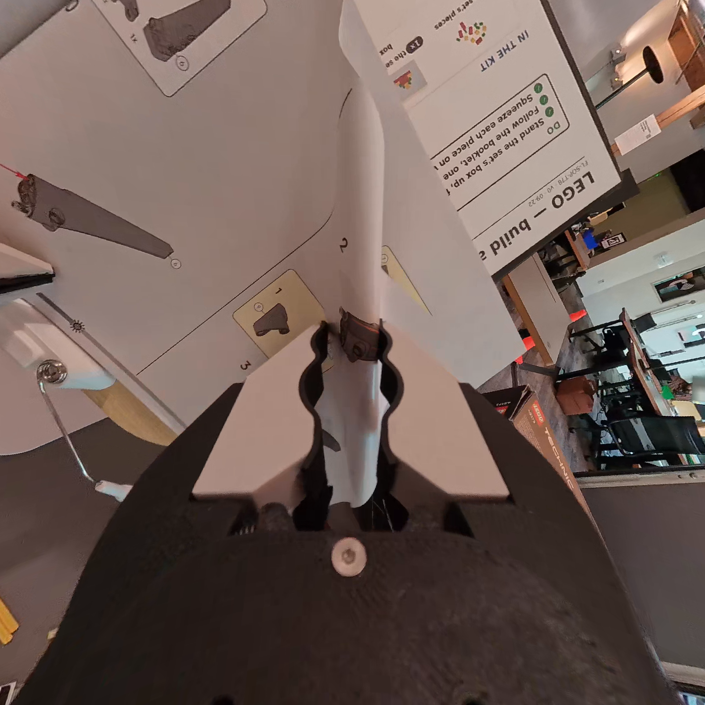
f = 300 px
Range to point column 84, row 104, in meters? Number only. 0.11
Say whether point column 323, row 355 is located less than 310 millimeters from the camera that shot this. Yes
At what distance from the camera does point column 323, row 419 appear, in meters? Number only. 0.17
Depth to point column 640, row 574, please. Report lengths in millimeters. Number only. 424
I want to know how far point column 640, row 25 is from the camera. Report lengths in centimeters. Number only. 439
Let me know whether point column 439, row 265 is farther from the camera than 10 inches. No
